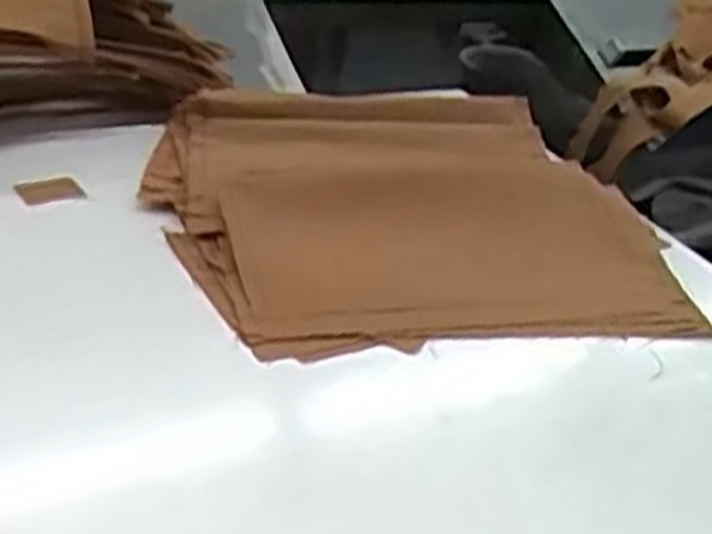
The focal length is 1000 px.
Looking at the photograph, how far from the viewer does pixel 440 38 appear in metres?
1.109

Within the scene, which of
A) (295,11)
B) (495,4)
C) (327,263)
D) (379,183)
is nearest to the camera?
(327,263)

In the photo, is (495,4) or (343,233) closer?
(343,233)

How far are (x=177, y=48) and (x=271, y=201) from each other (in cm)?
17.7

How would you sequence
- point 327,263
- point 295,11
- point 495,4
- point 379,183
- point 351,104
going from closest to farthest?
point 327,263 → point 379,183 → point 351,104 → point 295,11 → point 495,4

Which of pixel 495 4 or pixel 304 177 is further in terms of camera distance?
pixel 495 4

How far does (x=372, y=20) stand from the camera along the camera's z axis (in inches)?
40.46

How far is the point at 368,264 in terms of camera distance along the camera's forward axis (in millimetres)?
486

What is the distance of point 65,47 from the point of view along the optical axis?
55.8cm

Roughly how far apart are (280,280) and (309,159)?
9.5cm

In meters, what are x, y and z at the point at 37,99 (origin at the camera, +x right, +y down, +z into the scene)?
(-0.187, -0.099, 0.577)

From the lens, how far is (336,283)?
47.3 centimetres

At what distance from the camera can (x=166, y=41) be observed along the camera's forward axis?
62.2 centimetres

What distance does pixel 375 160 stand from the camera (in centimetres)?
55.3

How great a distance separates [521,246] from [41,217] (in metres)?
0.252

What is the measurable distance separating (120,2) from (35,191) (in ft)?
0.477

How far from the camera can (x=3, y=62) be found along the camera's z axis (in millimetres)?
547

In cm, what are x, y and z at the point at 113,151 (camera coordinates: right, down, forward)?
(-14.4, -6.9, 58.5)

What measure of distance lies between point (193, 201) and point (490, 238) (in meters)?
0.156

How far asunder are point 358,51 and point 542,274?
603 millimetres

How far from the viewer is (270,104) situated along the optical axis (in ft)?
1.893

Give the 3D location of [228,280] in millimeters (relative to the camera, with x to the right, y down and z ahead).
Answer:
(-62, 6, 478)

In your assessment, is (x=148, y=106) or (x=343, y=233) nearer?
(x=343, y=233)
